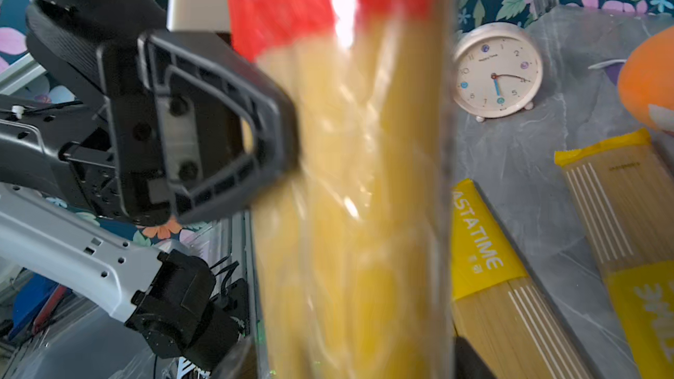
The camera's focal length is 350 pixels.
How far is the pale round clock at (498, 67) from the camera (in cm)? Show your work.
True size ≈ 13.1 cm
Opposite edges: (498, 23), (498, 117)
Size in pixels = 117 - 23 = 94 px
Depth = focal length · true size / size in pixels = 350 · 13.1 / 94 = 48.8 cm
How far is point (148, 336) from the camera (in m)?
0.375
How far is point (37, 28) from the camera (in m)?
0.171
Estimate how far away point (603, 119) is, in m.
0.436
